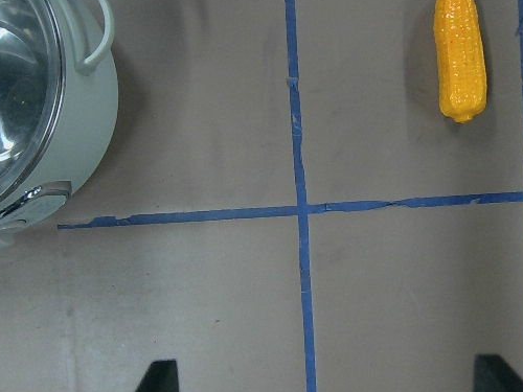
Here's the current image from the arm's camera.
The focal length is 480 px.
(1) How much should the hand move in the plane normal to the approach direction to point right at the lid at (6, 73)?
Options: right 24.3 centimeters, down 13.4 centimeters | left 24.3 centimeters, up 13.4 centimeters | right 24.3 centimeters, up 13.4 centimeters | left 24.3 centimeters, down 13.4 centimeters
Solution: left 24.3 centimeters, up 13.4 centimeters
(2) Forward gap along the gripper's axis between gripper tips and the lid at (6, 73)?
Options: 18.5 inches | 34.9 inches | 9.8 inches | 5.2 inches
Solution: 9.8 inches
